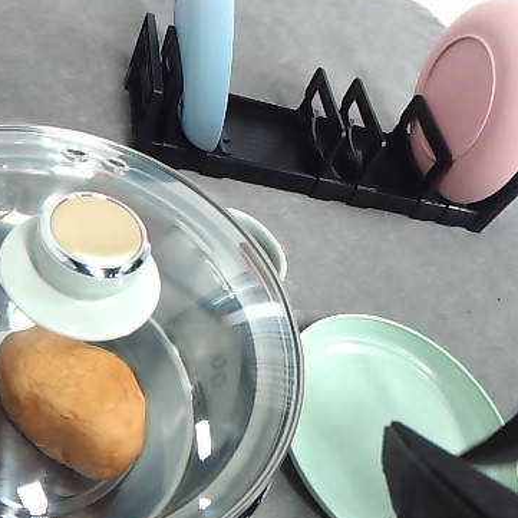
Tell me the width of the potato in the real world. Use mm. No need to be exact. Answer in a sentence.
The width across the potato works out to 61 millimeters.
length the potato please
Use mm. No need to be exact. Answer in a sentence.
In the real world, the longest dimension of the potato is about 92 millimeters.
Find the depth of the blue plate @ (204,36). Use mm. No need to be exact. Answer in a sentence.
Seen from the camera, the blue plate @ (204,36) lies at a depth of 509 millimeters.
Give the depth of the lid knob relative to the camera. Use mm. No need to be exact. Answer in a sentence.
From the viewpoint of this photo, the lid knob is 267 millimeters away.
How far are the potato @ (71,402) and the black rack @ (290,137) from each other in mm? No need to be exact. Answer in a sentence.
Taking depth into account, the potato and the black rack are 473 millimeters apart.
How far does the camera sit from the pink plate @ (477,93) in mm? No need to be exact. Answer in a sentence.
The depth of the pink plate @ (477,93) is 625 millimeters.
